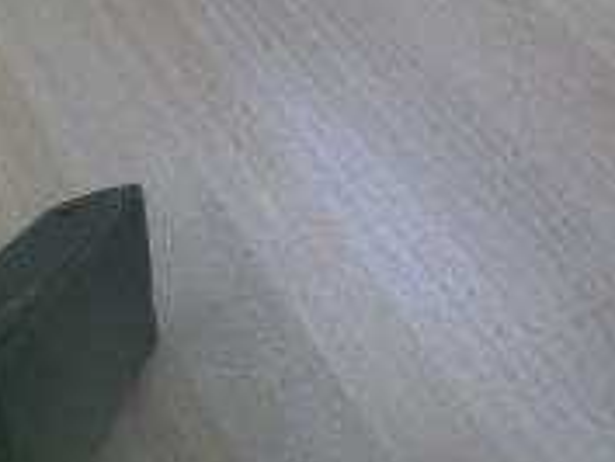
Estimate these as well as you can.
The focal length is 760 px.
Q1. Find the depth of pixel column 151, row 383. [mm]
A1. Pixel column 151, row 383 is at a depth of 103 mm.

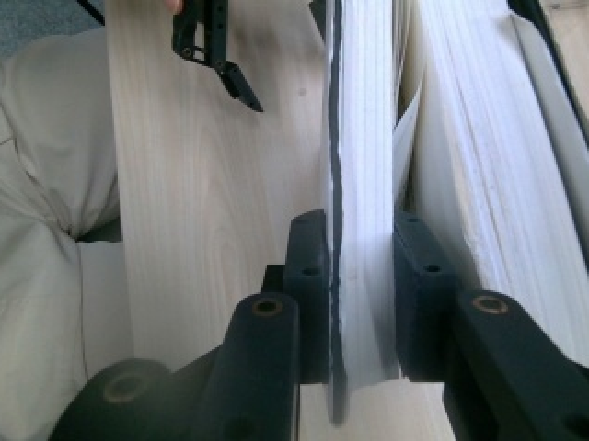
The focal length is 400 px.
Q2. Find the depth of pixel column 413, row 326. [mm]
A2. Pixel column 413, row 326 is at a depth of 80 mm.

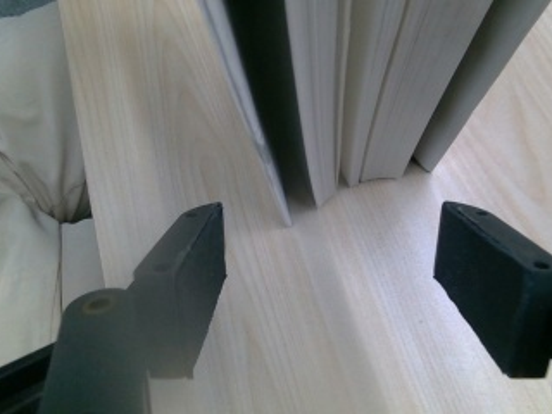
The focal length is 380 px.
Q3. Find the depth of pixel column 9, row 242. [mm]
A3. Pixel column 9, row 242 is at a depth of 297 mm.

